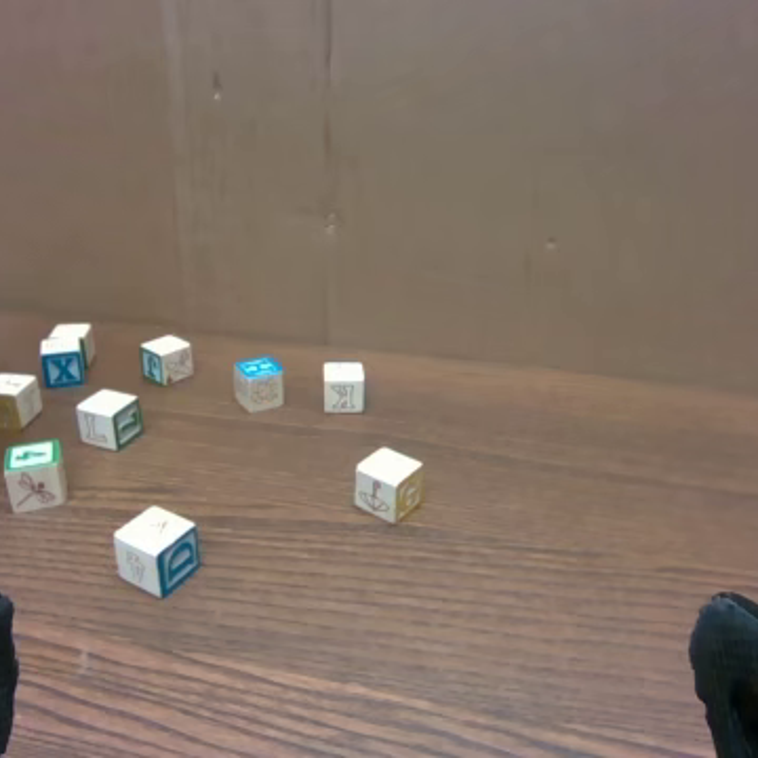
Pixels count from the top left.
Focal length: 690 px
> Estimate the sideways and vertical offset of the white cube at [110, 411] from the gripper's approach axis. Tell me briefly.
It's 7 inches left and 6 inches down.
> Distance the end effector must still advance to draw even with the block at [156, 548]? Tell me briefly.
8 inches forward.
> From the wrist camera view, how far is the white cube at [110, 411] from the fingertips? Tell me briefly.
16 inches, roughly.
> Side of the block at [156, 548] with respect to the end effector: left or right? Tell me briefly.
The block at [156, 548]? left.
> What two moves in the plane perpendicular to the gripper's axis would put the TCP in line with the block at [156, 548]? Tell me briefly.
The gripper should go 4 inches left and 6 inches down.
